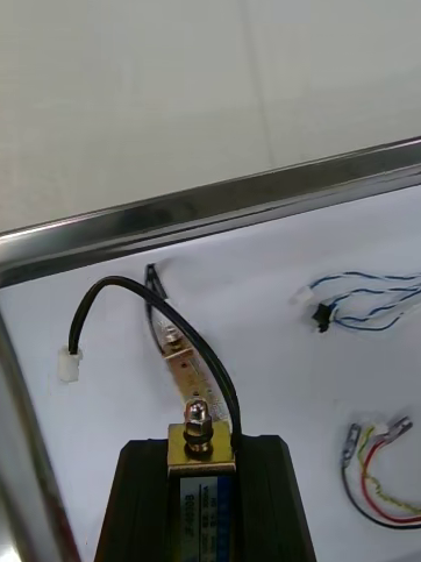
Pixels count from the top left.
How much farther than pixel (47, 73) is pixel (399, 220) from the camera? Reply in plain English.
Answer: It's 3.8 centimeters deeper.
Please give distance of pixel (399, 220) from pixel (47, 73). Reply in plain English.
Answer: Best guess: 17.5 centimeters.
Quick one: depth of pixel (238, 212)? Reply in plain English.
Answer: I'd estimate 18.4 centimeters.
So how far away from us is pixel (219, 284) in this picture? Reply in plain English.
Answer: 21.4 centimeters.
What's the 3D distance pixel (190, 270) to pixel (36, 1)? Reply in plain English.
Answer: Best guess: 13.1 centimeters.
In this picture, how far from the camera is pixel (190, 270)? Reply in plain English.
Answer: It's roughly 21.0 centimeters from the lens.
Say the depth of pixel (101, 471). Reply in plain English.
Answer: It's 22.5 centimeters away.
